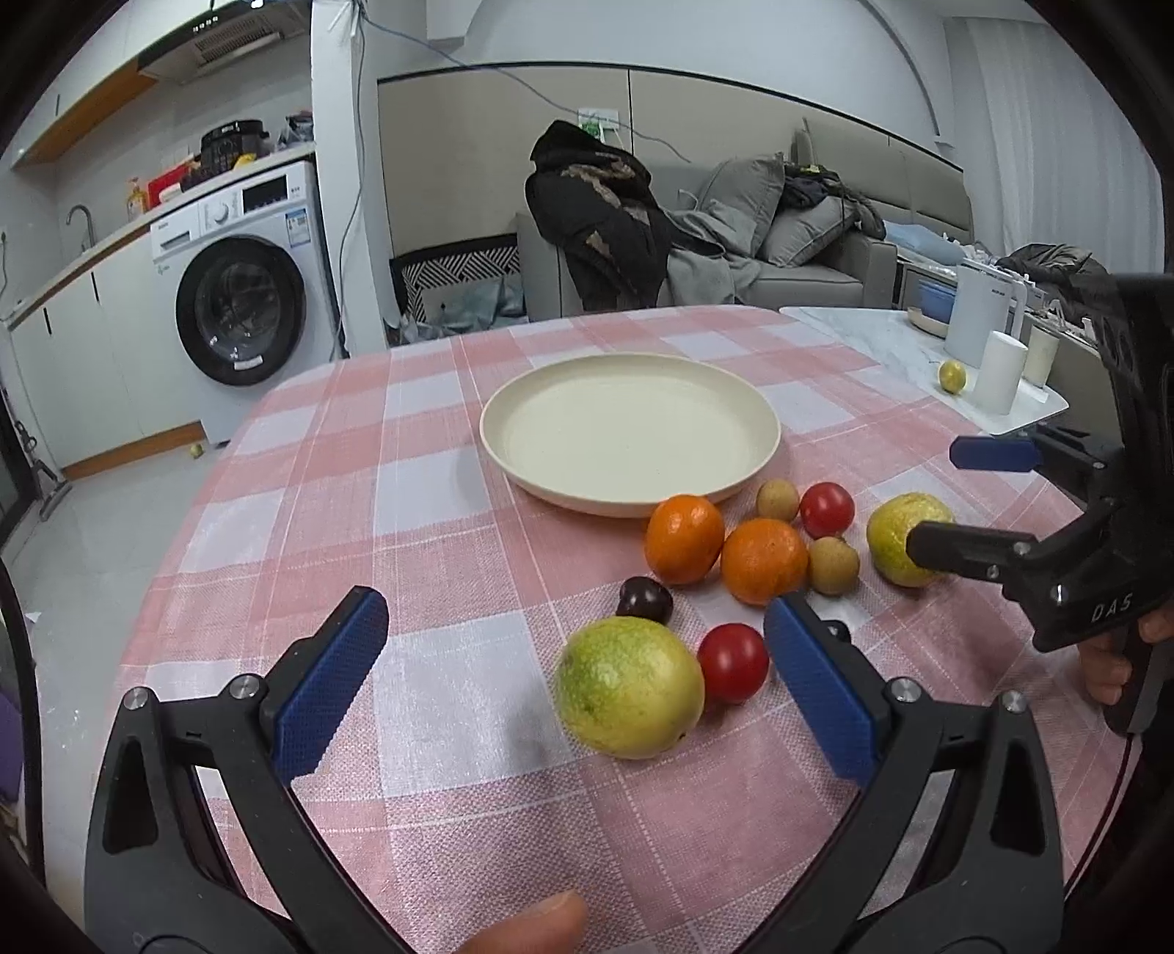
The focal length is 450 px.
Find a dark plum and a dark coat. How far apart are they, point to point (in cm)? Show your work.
Dark plum: pixel (644, 599), depth: about 21.0 cm
Dark coat: pixel (608, 219), depth: about 120.6 cm
Difference in the image plane: about 78.7 cm
Depth difference = 120.6 - 21.0 = 99.6 cm
Total distance = sqrt(difference in the image plane^2 + depth difference^2) = sqrt(78.7^2 + 99.6^2) = 126.9 cm
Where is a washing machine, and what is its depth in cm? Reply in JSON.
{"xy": [235, 301], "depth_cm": 133.1}
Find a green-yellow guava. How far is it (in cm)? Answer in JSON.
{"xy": [628, 686], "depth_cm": 14.2}
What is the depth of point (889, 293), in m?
1.664
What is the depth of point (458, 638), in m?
0.220
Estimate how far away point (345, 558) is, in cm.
26.9
